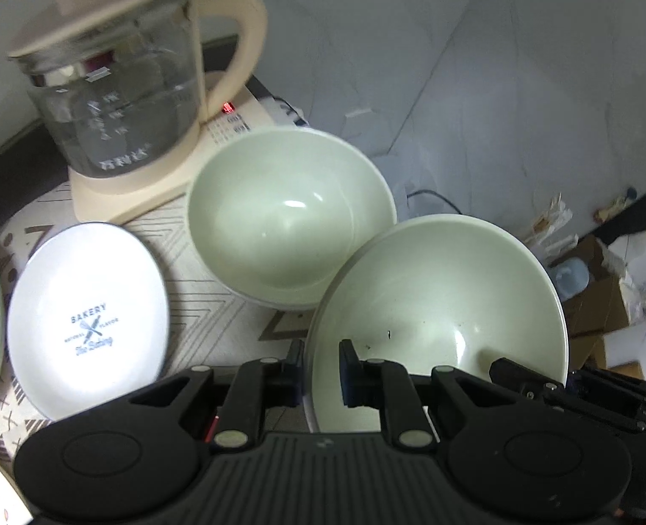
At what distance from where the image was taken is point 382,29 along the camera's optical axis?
18.96 inches

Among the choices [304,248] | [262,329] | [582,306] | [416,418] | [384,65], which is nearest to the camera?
[416,418]

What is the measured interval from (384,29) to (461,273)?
0.555 meters

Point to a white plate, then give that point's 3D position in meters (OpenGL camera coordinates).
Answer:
(89, 315), at (-0.203, -0.044, -0.217)

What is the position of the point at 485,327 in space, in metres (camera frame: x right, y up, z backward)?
(0.105, -0.041, -0.182)

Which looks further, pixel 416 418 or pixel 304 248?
pixel 304 248

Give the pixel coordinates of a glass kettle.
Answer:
(115, 95)

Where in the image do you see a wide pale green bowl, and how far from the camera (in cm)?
(445, 311), 19.1 cm

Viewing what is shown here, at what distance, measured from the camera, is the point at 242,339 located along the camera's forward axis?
0.241 metres

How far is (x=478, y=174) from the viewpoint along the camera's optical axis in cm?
76.8

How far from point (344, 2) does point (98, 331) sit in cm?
55.7

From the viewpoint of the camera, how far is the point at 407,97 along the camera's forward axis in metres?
0.762

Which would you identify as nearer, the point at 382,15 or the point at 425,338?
the point at 425,338

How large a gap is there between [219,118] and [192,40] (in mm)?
114

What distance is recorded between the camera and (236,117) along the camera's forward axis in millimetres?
303

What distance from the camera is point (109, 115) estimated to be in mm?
165

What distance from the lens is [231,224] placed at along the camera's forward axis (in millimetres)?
268

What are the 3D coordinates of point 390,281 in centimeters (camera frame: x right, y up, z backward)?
(3.9, -1.1, -18.0)

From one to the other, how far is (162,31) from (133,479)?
0.776 feet

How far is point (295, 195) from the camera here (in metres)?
0.284
